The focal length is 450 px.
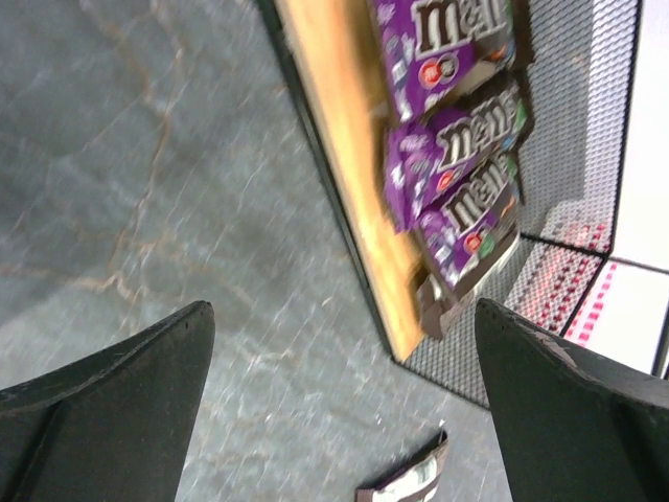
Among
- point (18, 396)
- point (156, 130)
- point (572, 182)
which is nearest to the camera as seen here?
point (18, 396)

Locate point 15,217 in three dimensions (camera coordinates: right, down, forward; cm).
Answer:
(-10.0, -1.1, 14.3)

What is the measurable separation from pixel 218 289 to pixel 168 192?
5.1 cm

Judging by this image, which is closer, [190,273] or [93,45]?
[93,45]

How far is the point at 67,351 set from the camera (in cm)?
16.5

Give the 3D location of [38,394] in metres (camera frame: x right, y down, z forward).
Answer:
(-0.050, 0.024, 0.076)

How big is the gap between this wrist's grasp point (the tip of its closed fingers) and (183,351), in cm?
5.2

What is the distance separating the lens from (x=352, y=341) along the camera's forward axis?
0.955 ft

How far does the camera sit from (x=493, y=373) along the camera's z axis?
126mm

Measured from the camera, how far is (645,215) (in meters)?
0.292

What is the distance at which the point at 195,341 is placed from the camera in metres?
0.131

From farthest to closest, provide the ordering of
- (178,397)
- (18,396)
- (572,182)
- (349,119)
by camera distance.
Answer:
(572,182) > (349,119) > (178,397) > (18,396)

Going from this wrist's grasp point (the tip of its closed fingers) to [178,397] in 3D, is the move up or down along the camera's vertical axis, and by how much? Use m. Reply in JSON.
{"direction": "down", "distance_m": 0.019}

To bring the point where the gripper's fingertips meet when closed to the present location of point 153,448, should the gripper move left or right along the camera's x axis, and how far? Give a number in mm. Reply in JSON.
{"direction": "left", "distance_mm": 44}

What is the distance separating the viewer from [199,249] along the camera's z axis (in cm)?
19.3

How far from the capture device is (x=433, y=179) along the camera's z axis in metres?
0.236

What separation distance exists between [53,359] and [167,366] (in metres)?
0.080

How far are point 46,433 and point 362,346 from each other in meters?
0.243

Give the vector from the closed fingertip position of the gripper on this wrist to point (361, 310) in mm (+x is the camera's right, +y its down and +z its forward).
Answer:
(15, 19, 139)

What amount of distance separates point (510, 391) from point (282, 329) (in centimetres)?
14.7

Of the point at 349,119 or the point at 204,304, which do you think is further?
the point at 349,119

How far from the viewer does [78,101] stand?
147 millimetres

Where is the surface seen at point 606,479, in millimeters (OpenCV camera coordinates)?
(44, 37, 72)

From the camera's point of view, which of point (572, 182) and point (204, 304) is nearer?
point (204, 304)

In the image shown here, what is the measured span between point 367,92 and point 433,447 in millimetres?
352

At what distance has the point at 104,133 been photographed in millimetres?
155

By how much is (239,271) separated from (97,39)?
0.106 meters
